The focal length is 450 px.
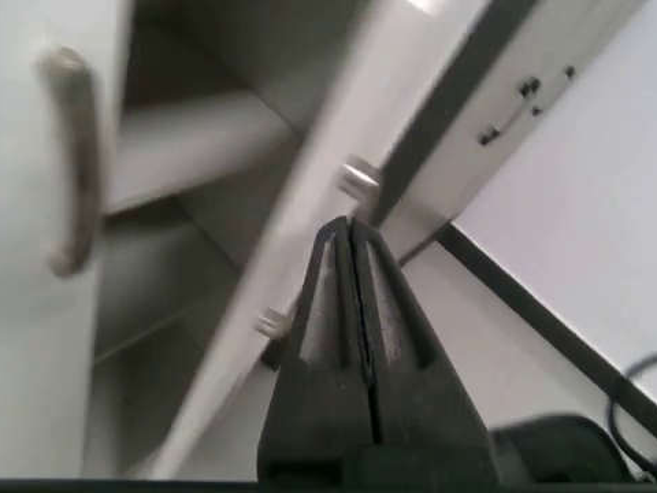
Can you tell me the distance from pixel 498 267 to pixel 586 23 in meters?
0.598

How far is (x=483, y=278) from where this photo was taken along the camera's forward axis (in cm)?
108.3

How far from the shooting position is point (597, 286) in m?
0.947

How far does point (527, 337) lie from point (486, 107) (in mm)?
718

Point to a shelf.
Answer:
(192,151)

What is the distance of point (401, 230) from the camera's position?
679mm

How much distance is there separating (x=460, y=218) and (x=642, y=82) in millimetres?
424

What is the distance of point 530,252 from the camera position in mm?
999

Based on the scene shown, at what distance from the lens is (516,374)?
973 mm

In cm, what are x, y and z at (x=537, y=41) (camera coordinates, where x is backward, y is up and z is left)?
(-46.1, 20.9, -21.3)

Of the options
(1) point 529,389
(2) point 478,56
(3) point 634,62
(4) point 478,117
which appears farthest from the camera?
(1) point 529,389

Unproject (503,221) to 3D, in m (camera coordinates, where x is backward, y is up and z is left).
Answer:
(-1.006, 0.057, -0.388)

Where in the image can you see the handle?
(75, 178)

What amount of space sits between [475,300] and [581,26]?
0.637m

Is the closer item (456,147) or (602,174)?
(456,147)

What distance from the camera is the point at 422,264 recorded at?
103.9 centimetres

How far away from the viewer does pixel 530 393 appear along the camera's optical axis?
0.959 meters

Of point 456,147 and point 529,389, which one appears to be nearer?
point 456,147

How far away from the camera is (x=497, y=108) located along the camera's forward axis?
55.3cm
